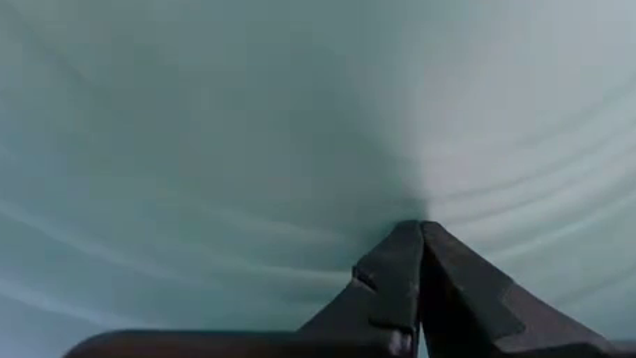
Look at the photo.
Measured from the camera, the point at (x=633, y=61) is 3.8 in away.
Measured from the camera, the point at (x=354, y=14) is 3.3 in away.
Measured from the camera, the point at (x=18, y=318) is 3.7 in away.
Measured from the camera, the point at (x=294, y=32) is 3.3 in away.
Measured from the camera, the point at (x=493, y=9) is 3.5 in away.
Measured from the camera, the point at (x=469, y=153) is 3.9 in away.
